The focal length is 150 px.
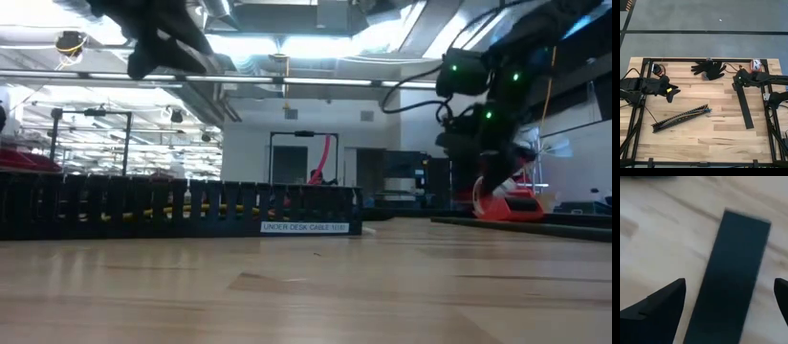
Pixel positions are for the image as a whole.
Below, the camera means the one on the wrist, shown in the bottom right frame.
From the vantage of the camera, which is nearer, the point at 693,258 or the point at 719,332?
the point at 719,332

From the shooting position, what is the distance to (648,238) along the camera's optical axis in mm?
166

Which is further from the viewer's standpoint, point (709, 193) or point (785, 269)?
point (709, 193)

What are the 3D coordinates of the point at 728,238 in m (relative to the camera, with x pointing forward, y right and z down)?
(0.146, 0.024, -0.021)

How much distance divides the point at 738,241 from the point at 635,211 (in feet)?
0.388

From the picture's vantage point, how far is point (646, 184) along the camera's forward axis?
17.6 centimetres

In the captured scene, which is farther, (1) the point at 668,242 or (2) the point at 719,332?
(1) the point at 668,242

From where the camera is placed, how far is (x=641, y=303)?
70 millimetres

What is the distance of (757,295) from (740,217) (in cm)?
7.8

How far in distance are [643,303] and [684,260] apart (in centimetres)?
8.9

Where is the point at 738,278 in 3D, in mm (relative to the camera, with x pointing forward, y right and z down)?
(138, 32, 17)

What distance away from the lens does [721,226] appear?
150 millimetres

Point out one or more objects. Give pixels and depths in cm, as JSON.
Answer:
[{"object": "flat black strip", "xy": [732, 278], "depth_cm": 13.9}]

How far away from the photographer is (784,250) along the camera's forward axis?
141 millimetres

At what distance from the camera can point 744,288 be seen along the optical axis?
0.136 m

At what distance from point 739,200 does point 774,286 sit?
9.8 centimetres

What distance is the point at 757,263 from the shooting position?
0.445 ft

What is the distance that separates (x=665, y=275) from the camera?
157mm
